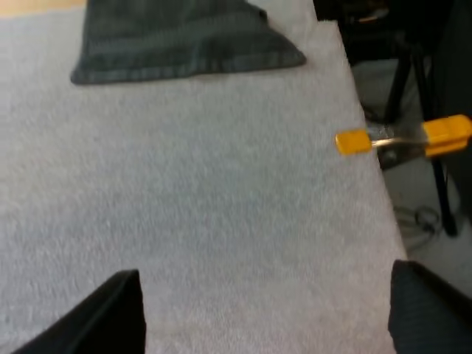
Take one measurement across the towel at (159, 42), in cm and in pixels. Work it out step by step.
Actual size ≈ 25.4 cm
Endpoints: (82, 42), (291, 42)
Size in the image = 291 - 82 = 209 px
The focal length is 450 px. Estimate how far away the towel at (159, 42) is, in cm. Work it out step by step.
Distance from the camera = focal length * actual size / size in the image = 450 * 25.4 / 209 = 54.7 cm
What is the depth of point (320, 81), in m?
0.51
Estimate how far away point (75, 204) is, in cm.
45.2
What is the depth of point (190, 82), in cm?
52.3
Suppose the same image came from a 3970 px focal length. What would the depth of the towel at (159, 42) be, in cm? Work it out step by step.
Distance from the camera = focal length * actual size / size in the image = 3970 * 25.4 / 209 = 482.5 cm
